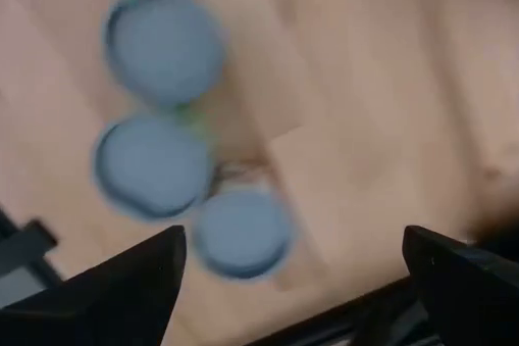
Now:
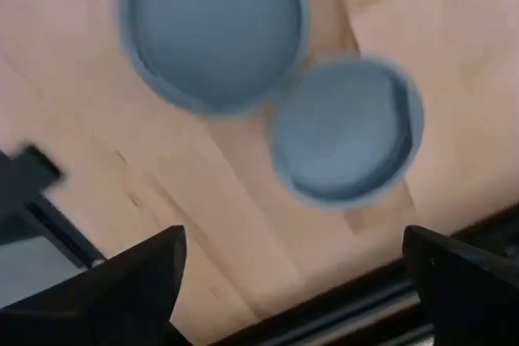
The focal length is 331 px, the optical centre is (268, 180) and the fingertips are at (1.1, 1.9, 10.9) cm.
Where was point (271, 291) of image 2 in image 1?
[217, 337]
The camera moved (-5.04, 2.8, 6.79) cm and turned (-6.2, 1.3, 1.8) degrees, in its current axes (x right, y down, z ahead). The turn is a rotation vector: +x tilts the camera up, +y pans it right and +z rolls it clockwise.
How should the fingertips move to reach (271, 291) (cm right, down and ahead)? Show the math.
In image 1: (217, 337)
Lens distortion: small
With the camera's turn undone = (217, 337) rotated by (6.2, -1.3, -1.8) degrees = (216, 297)
Parallax in x = 216 - 271 = -55 px
Pixels from centre = 216 - 268 = -52 px
Depth = (focal length * move right - pixels from centre * move ahead) / parallax = (331 * (-5.04) - (-52) * 6.79) / (-55) = (-1668.24 - (-353.08)) / (-55) = -1315.16 / (-55) = 23.9 cm
Right of the camera = (x - centre x) * depth / focal length = (271 - 268) * 23.9 / 331 = 0.2 cm
Down from the camera = (y - centre y) * depth / focal length = (291 - 180) * 23.9 / 331 = 8.0 cm
Offset = (right, down, depth) - fingertips = (0.2, 8.0, 23.9) - (1.1, 1.9, 10.9) = (-0.9, 6.1, 13.0) cm
Between the fingers? no
